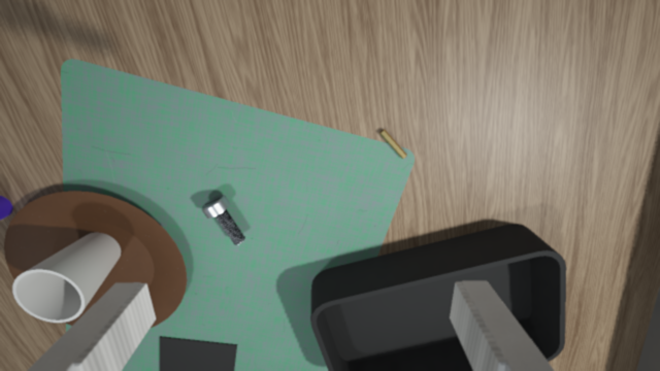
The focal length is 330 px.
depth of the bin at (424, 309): 46.7 cm
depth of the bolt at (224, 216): 38.0 cm
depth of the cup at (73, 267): 33.4 cm
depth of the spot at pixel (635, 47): 34.6 cm
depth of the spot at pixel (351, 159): 38.0 cm
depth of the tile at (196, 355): 48.4 cm
